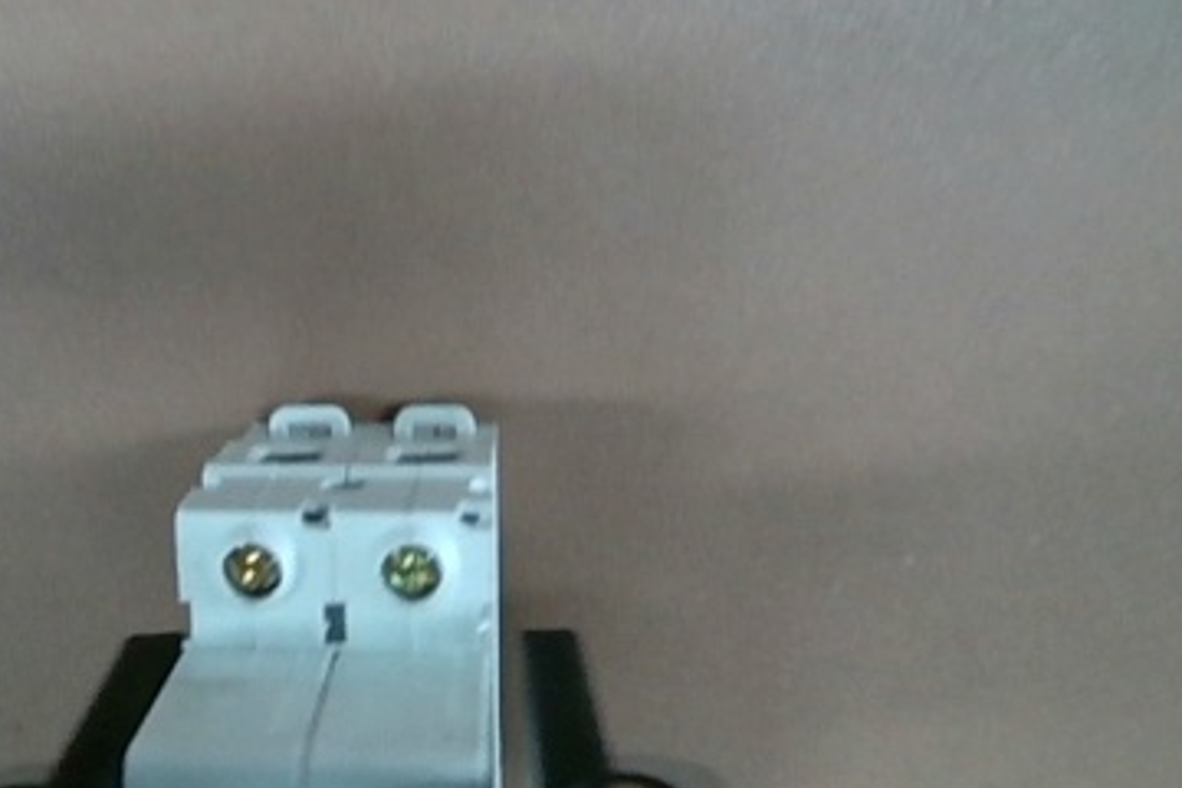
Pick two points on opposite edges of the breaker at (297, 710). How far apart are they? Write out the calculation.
Physical span ≈ 3.6 cm
Edges: (152, 710), (497, 710)
Apparent span = 497 − 152 = 345 px
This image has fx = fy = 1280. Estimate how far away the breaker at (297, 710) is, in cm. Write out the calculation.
Distance = focal length × physical span / apparent span = 1280 × 3.6 / 345 = 13.4 cm
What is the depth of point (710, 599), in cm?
18.1
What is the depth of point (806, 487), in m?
0.18
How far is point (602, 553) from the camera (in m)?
0.18
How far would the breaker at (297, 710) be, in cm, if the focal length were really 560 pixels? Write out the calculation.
Distance = focal length × physical span / apparent span = 560 × 3.6 / 345 = 5.8 cm
